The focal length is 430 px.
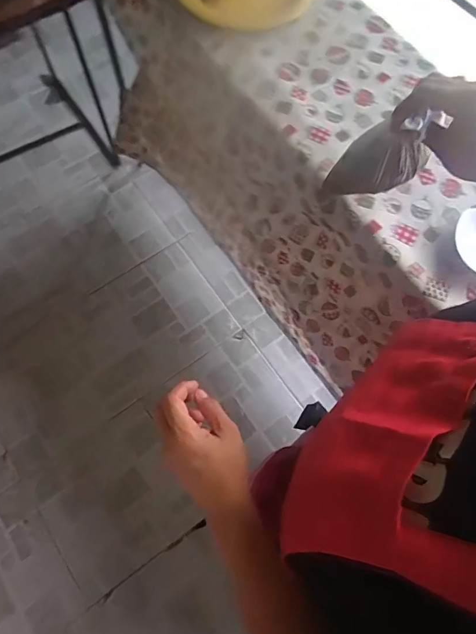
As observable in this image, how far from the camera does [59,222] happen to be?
1470mm

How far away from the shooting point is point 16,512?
1.220 metres

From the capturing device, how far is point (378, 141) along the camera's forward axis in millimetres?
409

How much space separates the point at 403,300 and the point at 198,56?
1.726 ft

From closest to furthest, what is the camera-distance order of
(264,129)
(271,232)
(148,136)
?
(264,129) < (271,232) < (148,136)

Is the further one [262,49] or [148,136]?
[148,136]

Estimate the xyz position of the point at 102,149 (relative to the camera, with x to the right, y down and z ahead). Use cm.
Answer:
(-49.6, -61.1, 157.4)

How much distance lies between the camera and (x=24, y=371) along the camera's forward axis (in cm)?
135.4

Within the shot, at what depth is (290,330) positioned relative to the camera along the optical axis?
1.204 metres

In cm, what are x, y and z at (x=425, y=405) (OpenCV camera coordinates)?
(12.0, 5.6, 27.4)

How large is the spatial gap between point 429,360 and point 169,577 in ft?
3.886

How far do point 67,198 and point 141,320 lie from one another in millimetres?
561

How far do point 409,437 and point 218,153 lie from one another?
31.58 inches

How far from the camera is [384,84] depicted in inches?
28.99

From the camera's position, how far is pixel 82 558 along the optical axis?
1.199m

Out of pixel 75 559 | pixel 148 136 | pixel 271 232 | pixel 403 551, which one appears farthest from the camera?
pixel 148 136

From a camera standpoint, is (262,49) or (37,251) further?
(37,251)

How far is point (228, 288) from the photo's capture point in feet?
4.728

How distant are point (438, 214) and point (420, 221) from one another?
33 mm

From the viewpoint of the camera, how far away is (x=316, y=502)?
0.279 m

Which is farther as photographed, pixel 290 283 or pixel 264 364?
pixel 264 364

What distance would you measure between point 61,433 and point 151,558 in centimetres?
44.6

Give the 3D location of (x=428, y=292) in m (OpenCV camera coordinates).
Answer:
(0.270, -0.035, 0.605)
